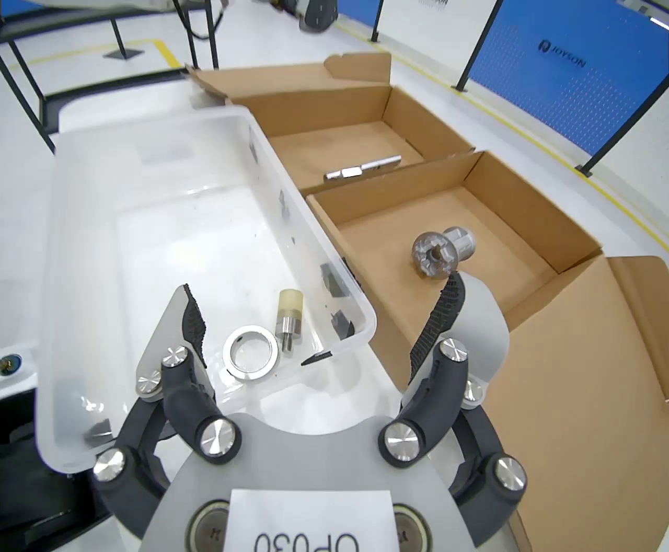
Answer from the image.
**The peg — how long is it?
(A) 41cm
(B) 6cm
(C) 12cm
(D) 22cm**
(B) 6cm

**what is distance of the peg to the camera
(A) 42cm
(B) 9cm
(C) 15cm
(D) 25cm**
(D) 25cm

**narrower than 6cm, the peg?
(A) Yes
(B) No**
(A) Yes

